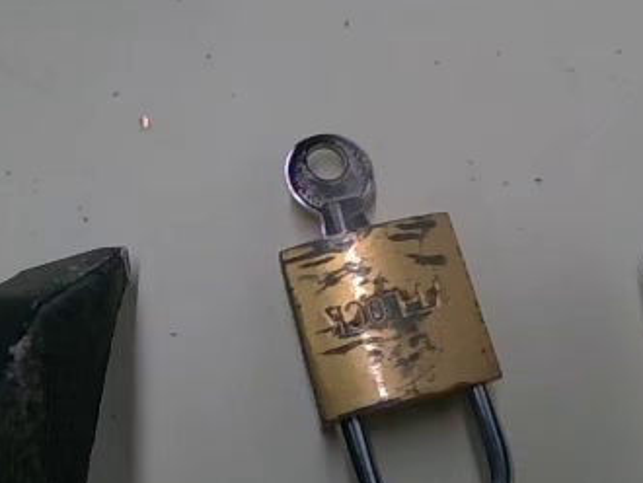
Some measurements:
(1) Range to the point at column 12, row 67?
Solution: 12.3 centimeters
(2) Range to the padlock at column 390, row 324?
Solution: 9.8 centimeters
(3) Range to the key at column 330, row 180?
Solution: 11.3 centimeters
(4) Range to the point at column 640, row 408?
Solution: 10.4 centimeters
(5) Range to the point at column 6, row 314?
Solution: 7.4 centimeters
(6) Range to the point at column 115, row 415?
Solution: 10.1 centimeters
